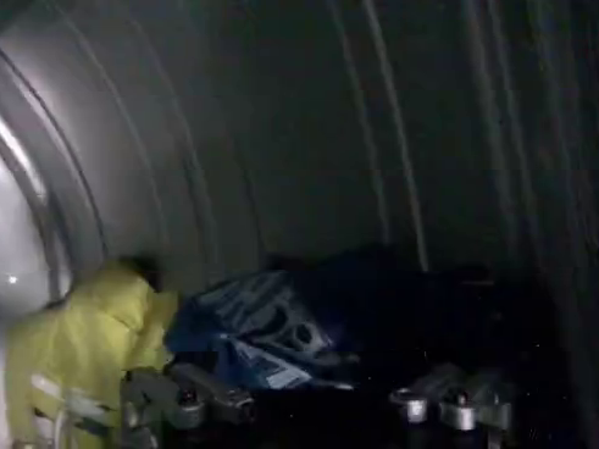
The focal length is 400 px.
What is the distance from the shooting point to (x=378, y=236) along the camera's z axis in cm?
19.7

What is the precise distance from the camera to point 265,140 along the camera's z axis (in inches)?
8.42

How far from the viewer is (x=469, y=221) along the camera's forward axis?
0.173 m

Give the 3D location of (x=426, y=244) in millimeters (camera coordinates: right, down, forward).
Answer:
(58, 9, 186)

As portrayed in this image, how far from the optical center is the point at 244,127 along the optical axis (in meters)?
0.218

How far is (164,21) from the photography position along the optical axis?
210mm

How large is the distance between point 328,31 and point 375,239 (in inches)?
3.81

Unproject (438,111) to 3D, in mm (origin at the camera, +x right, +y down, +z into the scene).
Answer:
(56, -45, 164)

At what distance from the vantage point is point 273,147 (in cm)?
21.3

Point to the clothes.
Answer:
(165, 347)

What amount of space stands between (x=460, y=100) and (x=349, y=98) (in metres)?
0.047

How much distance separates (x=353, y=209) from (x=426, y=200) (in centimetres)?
3.6

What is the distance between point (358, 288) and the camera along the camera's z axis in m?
0.189

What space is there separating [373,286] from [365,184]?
0.048 metres

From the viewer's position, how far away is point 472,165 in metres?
0.165
